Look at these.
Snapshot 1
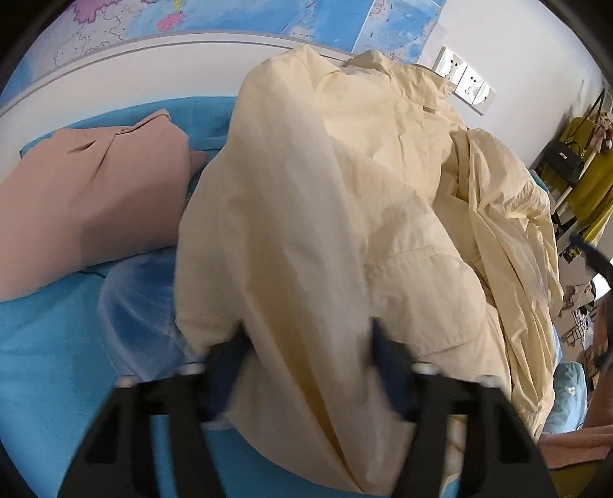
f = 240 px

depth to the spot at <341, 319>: 9.6 centimeters
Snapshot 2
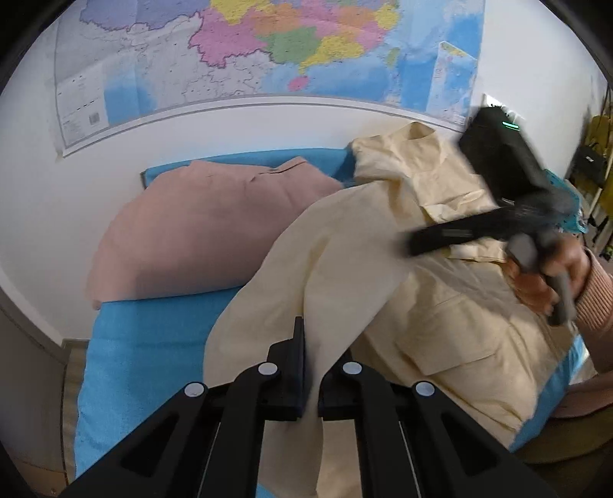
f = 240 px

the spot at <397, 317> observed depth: 20.7 centimeters
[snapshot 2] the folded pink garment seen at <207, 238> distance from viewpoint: 22.2 centimeters
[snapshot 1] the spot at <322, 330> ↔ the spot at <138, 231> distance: 16.3 centimeters
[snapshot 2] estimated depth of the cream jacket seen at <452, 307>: 20.2 centimeters
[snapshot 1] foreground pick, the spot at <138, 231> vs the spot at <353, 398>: The spot at <353, 398>
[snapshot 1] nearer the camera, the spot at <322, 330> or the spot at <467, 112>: The spot at <322, 330>
